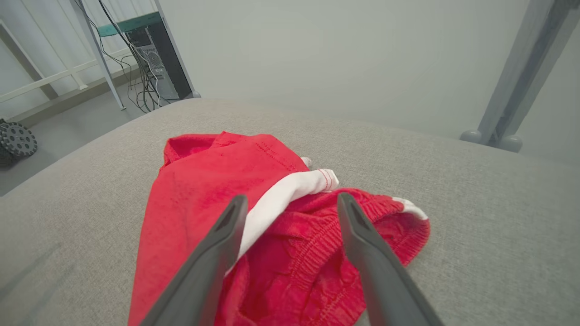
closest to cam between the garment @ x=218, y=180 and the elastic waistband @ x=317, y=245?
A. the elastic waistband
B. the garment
A

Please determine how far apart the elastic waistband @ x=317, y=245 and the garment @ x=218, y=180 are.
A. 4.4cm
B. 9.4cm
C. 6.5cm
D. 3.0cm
B

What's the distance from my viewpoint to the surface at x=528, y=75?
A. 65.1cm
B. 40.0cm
B

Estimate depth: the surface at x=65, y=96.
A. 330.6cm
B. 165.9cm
B

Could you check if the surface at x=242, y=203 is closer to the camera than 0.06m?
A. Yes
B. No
B

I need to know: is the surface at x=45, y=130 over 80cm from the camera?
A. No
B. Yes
B

